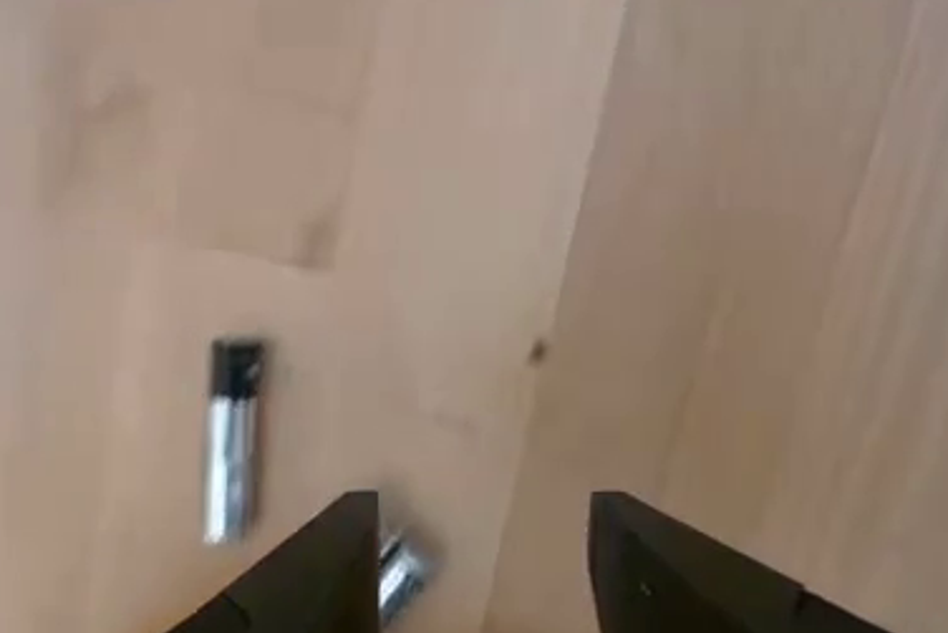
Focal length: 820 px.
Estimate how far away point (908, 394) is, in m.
0.148
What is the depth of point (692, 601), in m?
0.076
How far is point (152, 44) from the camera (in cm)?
17.7
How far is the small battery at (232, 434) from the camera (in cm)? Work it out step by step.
Real size ≈ 4.6 cm
Endpoints: (225, 542), (239, 338)
Size in pixels = √((239 − 225)² + (542 − 338)²) = 204 px
Depth = focal length × real size ÷ size in pixels = 820 × 4.6 ÷ 204 = 18.5 cm
